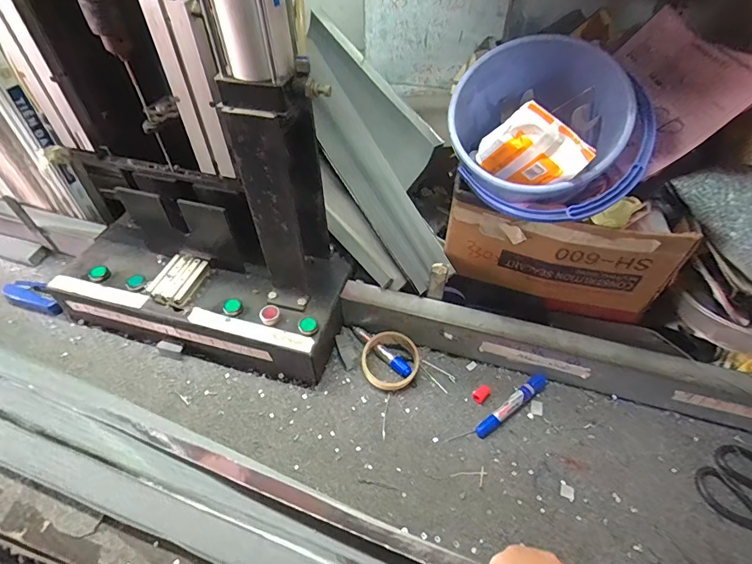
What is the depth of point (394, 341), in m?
0.641
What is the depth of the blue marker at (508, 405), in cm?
61.8
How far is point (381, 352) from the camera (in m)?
0.663
